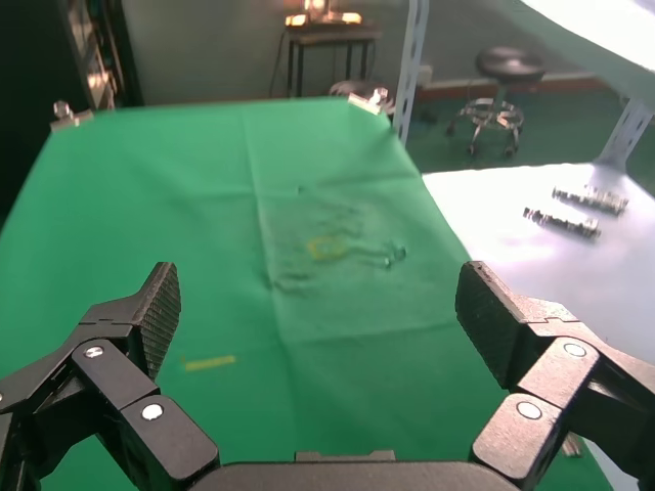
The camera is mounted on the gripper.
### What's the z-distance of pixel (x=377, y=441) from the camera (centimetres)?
39.9 centimetres

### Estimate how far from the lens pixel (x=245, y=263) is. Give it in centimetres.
54.9 centimetres

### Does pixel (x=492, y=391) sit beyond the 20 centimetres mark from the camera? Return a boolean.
true

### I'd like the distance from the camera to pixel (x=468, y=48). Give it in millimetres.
2683 millimetres

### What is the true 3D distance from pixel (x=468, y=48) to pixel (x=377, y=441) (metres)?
2.754 metres

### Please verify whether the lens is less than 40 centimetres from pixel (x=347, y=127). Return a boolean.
false

